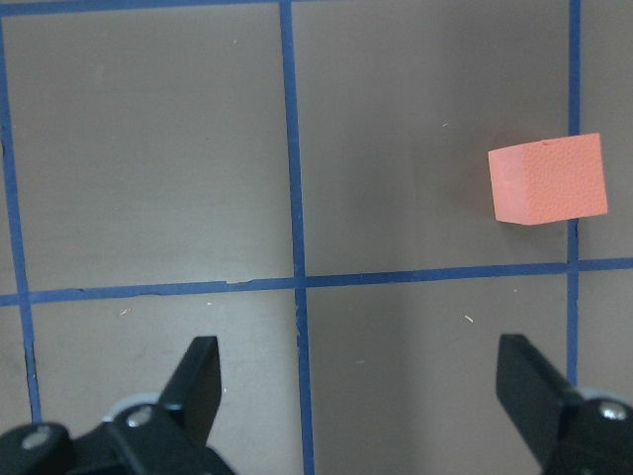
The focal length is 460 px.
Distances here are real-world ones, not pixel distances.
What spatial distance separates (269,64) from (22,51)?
0.205m

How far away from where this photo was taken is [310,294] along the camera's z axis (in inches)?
15.94

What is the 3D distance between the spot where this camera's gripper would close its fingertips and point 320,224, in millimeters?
246

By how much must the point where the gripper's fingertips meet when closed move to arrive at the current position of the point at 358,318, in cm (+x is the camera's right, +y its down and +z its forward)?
(1.9, 3.4, 24.9)

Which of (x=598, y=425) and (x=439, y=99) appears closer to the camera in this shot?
(x=598, y=425)

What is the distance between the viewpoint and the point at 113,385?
0.409 m

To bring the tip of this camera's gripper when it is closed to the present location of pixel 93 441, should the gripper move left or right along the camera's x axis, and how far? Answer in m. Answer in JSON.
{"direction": "left", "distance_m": 0.061}

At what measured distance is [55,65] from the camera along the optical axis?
1.254 ft

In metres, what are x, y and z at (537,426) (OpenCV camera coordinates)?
(0.054, 0.048, 0.117)

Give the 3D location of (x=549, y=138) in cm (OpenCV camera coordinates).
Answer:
(19.3, -8.4, 39.7)

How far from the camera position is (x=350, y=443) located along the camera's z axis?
41.8 cm

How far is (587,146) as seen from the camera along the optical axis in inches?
13.22

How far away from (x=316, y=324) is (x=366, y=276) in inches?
2.40

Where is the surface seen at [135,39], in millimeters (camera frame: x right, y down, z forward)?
(-156, -163, 382)

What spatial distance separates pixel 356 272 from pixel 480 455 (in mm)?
205

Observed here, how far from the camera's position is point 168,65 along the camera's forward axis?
38.5 cm

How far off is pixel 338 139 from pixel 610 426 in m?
0.326

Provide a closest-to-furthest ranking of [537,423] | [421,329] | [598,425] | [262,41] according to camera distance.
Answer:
[598,425], [537,423], [262,41], [421,329]

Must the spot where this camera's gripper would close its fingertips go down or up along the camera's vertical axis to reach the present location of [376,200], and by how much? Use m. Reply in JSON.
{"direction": "up", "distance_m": 0.069}

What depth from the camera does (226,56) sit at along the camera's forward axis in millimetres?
385

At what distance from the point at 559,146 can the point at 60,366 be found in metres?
0.447

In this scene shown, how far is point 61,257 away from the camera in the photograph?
0.397 metres

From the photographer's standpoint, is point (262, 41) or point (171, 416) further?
point (262, 41)

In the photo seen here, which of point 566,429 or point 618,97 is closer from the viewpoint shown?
point 566,429

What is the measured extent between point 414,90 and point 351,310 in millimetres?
196

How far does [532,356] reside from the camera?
0.420 ft

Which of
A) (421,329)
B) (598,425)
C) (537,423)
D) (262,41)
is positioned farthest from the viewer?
(421,329)
